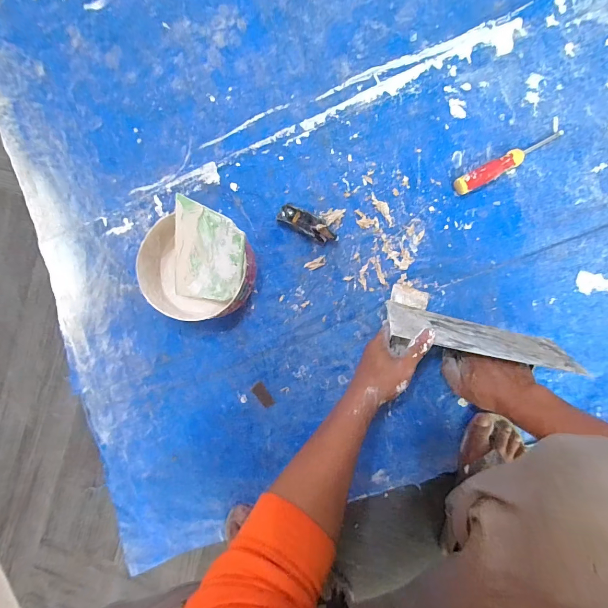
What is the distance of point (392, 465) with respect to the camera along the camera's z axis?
0.56m

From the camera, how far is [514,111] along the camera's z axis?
543mm

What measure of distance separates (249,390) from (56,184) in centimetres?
51.1

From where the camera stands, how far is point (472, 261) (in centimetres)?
54.8

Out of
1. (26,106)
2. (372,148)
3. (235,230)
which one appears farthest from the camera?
(26,106)

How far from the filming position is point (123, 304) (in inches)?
24.01

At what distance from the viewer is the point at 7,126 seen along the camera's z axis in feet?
2.07

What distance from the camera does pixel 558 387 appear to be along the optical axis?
53.7 centimetres

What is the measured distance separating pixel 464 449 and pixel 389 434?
4.59 inches

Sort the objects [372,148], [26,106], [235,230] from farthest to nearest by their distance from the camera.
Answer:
[26,106] > [372,148] > [235,230]

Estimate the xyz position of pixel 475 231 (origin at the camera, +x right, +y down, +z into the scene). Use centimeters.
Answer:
(27.5, -11.6, 54.9)

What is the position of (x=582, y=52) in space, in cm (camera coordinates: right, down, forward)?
(42.9, -38.7, 52.6)

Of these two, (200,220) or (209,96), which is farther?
(209,96)

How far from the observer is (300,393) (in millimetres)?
583

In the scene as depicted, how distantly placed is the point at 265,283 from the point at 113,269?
276 mm

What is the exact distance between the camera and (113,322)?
61.4 centimetres

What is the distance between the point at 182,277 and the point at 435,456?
513 mm

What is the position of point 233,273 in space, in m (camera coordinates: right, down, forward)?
(-0.113, -0.048, 0.544)

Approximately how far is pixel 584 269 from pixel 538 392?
9.50 inches

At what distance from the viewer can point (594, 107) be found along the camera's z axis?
0.53 m

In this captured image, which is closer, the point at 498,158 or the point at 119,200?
the point at 498,158

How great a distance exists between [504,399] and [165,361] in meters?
0.53
